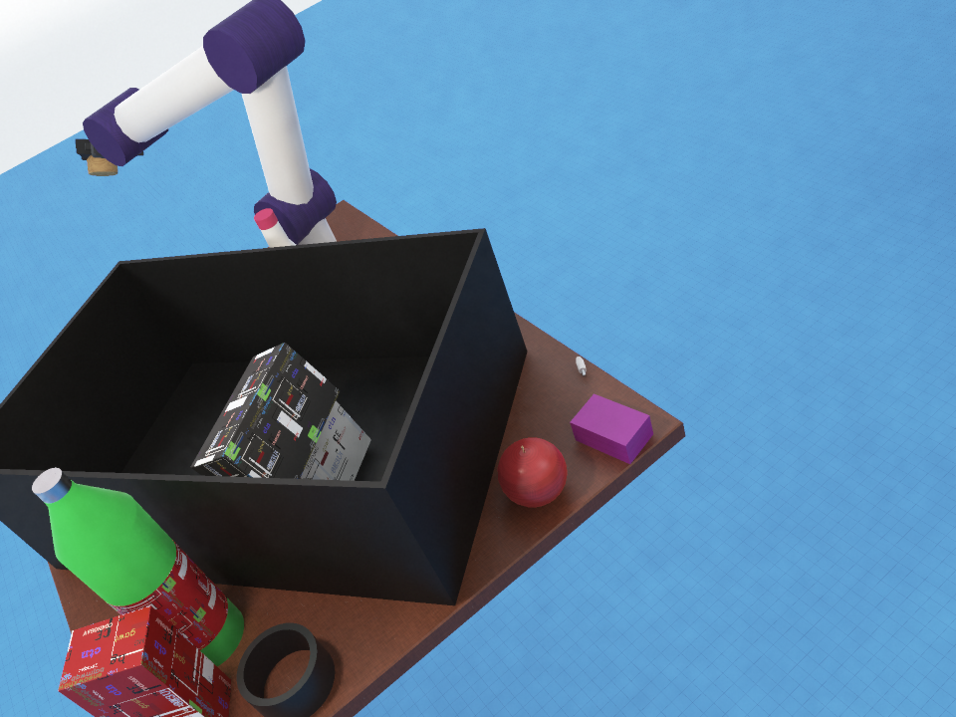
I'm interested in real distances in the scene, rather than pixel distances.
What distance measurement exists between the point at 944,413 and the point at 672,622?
78.8 centimetres

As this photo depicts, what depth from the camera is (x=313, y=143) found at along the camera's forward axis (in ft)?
12.456

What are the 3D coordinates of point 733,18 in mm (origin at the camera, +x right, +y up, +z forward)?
(1088, 1448, 3494)

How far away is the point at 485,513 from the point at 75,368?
629 millimetres

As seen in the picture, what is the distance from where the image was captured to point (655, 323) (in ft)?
7.575

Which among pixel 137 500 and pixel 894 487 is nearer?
pixel 137 500

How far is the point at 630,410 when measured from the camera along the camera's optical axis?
0.996m

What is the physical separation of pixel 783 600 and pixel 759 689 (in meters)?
0.191

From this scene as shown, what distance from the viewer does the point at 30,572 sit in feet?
7.584

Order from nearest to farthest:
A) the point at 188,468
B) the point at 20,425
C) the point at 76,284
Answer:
the point at 20,425 < the point at 188,468 < the point at 76,284

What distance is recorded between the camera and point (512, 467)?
0.939 meters

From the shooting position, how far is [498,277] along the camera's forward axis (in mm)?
1071

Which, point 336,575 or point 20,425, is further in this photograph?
point 20,425

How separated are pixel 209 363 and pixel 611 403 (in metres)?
0.713

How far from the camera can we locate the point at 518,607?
179.7 centimetres

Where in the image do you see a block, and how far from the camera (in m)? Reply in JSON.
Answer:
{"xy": [611, 428], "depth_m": 0.985}

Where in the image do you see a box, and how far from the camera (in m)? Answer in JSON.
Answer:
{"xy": [141, 670], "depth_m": 0.775}

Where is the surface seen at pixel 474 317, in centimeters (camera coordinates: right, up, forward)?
(-0.4, 5.0, 99.0)

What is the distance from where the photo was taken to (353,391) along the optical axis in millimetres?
1218
